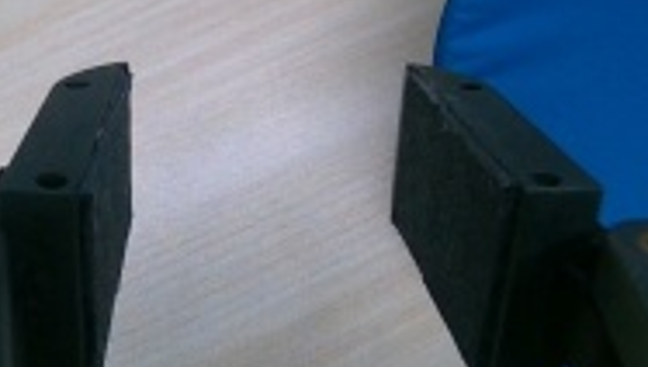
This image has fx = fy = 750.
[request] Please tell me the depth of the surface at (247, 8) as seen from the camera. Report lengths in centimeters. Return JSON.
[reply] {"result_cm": 18.3}
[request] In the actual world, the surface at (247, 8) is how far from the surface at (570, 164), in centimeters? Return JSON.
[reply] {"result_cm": 11.7}
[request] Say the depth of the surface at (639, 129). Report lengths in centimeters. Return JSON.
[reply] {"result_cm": 17.3}
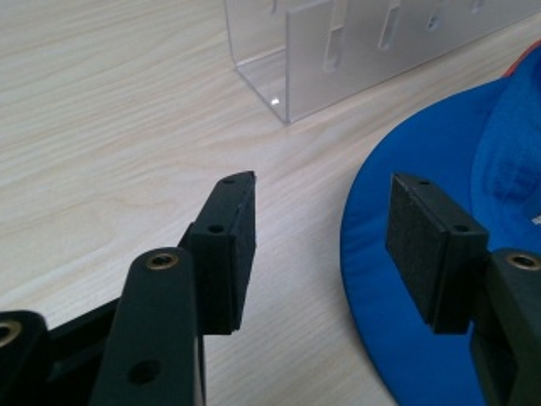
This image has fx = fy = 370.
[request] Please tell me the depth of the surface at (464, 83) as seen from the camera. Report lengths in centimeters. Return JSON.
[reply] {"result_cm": 22.9}
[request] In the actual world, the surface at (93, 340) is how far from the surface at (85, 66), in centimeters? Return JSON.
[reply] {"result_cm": 22.6}
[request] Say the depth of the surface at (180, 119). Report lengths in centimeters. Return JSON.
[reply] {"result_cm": 21.7}
